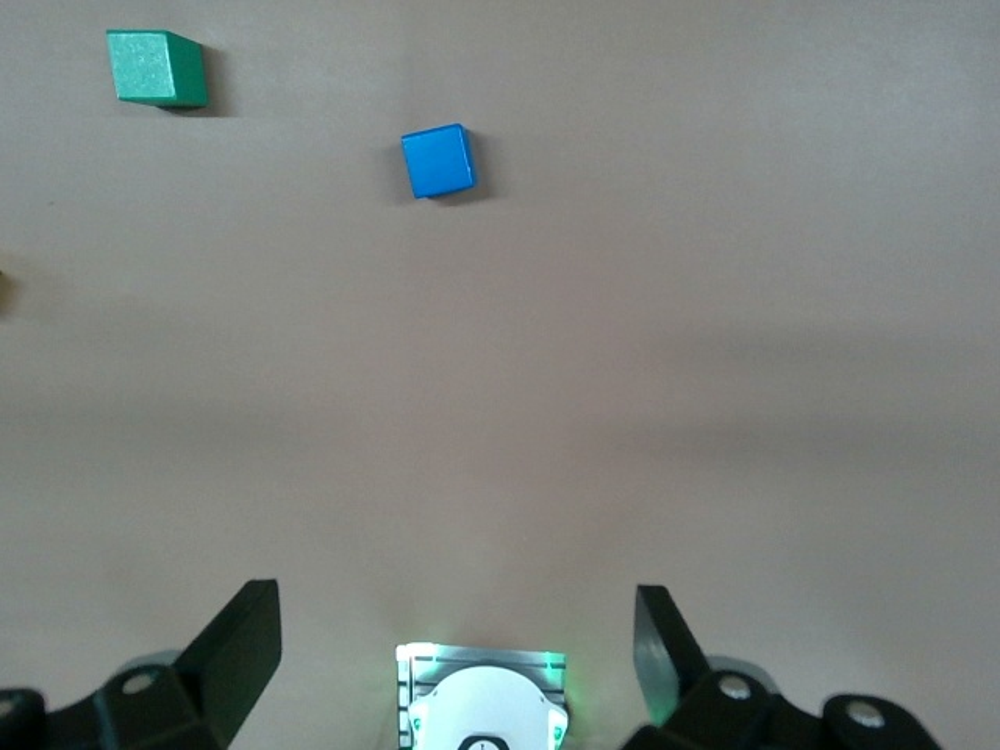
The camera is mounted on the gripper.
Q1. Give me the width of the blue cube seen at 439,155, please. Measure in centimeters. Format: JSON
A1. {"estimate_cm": 5.1}

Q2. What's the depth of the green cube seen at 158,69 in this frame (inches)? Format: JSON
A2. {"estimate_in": 18.3}

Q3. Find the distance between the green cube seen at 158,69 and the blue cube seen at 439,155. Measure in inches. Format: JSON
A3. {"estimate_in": 8.9}

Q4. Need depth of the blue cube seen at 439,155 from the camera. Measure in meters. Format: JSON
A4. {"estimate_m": 0.477}

